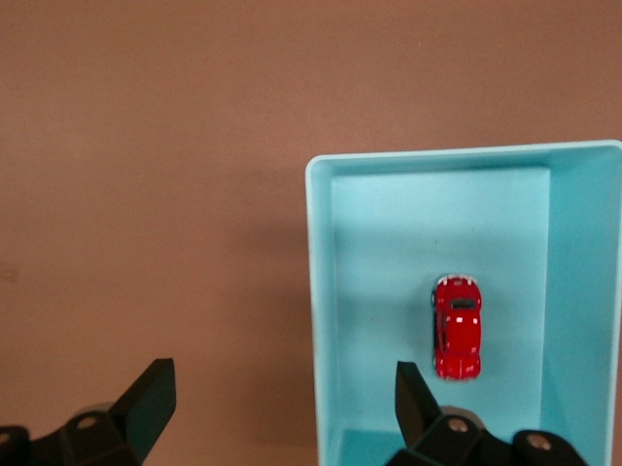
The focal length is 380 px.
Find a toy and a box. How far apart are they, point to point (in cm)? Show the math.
Toy: at (457, 296), depth ≈ 36.6 cm
Box: at (521, 217), depth ≈ 37.9 cm
Offset in the image plane ≈ 10.5 cm
Depth offset = 37.9 - 36.6 = 1.3 cm
Total distance = sqrt(offset in the image plane^2 + depth offset^2) = sqrt(10.5^2 + 1.3^2) = 10.6 cm
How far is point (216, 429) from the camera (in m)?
0.46
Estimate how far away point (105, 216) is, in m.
0.44
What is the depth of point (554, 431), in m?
0.38
